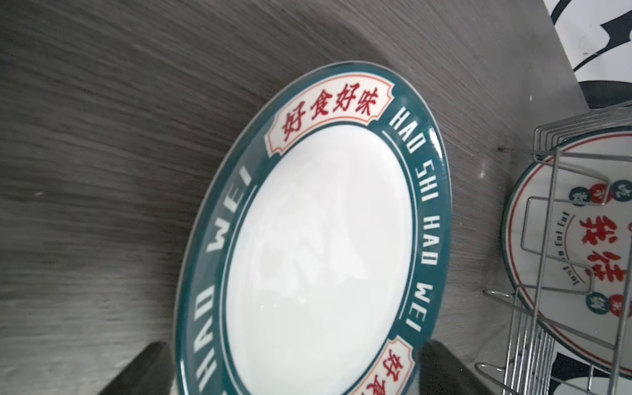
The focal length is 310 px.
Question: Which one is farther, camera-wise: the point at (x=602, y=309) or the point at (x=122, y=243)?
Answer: the point at (x=602, y=309)

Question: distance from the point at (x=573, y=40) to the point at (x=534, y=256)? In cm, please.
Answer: about 36.5 centimetres

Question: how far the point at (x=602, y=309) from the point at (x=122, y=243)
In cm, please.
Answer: about 40.1 centimetres

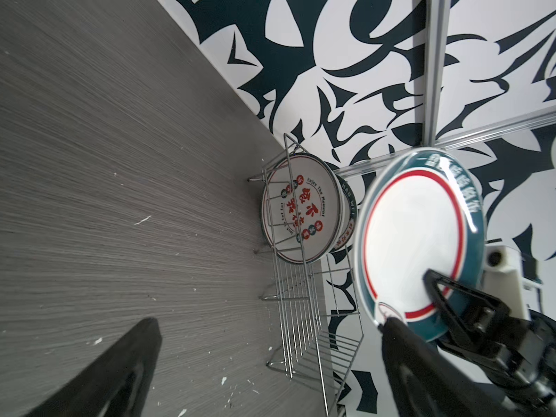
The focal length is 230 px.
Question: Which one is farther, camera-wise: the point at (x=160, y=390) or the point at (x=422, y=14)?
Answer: the point at (x=422, y=14)

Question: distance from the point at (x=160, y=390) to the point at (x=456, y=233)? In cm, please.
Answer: about 38.1 centimetres

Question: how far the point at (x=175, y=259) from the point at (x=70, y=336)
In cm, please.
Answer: about 12.2 centimetres

